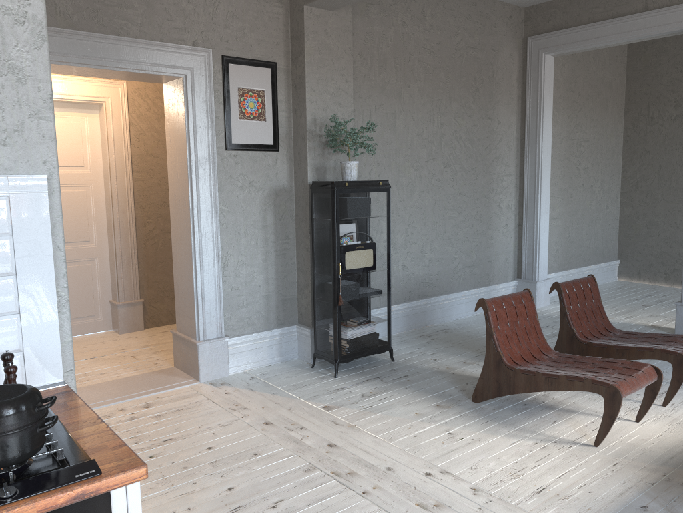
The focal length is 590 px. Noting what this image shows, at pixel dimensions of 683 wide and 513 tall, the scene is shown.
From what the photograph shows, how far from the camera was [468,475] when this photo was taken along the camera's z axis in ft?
9.76

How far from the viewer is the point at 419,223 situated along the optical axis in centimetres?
575

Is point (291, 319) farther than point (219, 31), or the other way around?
point (291, 319)

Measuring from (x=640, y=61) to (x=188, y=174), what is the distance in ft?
21.1

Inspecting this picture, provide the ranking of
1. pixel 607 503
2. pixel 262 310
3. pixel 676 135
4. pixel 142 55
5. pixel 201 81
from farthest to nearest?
1. pixel 676 135
2. pixel 262 310
3. pixel 201 81
4. pixel 142 55
5. pixel 607 503

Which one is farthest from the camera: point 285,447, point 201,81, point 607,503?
point 201,81

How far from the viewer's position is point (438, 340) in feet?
17.8

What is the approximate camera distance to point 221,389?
4.22 m

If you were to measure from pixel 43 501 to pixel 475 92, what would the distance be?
18.4 ft

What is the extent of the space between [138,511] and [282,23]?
3.98 meters

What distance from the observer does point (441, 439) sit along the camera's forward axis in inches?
133

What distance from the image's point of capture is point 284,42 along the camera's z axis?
4.59m

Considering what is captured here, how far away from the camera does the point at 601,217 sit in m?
7.97

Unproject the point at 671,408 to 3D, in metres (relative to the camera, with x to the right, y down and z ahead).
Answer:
(1.96, 0.98, 3.80)

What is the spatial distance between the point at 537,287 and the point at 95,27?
4.98 metres

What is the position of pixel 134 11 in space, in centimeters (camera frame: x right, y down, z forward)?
(-152, -159, 385)

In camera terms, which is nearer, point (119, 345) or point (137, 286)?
point (119, 345)

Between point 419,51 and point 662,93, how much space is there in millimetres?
4004

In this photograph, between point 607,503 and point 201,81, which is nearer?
point 607,503

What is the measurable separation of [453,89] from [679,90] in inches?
141

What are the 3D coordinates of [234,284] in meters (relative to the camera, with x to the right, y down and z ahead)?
(-1.01, 0.22, 4.51)

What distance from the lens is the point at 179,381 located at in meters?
4.35

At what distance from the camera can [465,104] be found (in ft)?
19.7
